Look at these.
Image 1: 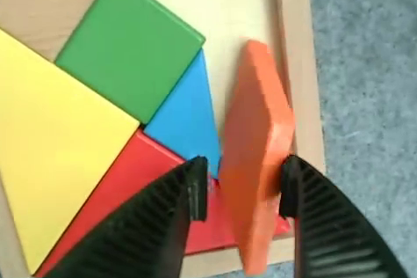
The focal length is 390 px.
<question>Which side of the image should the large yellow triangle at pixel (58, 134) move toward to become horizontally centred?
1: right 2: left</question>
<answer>1</answer>
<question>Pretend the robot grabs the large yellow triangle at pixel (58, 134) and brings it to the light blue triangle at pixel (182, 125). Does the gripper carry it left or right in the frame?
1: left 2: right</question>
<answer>2</answer>
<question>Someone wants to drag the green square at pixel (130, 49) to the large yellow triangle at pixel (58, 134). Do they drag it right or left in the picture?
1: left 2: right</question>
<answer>1</answer>
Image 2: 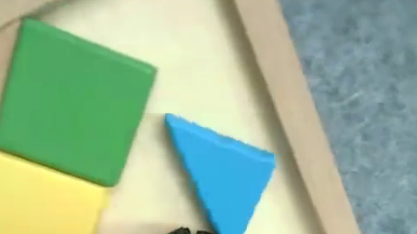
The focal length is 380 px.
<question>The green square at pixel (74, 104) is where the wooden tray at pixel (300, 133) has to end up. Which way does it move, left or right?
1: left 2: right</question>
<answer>1</answer>
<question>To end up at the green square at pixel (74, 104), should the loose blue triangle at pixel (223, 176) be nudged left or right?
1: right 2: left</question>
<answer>2</answer>
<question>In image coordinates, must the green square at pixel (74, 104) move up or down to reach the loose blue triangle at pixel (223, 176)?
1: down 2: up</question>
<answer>1</answer>
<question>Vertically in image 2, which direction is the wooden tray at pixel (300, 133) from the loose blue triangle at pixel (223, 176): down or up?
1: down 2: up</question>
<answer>2</answer>
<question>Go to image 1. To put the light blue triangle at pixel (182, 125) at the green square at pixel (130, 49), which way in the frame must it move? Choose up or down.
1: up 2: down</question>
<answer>1</answer>
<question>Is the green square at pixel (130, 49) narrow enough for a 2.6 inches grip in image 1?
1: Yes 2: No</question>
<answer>1</answer>
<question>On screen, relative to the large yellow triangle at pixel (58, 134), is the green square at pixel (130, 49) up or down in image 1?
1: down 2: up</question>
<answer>2</answer>
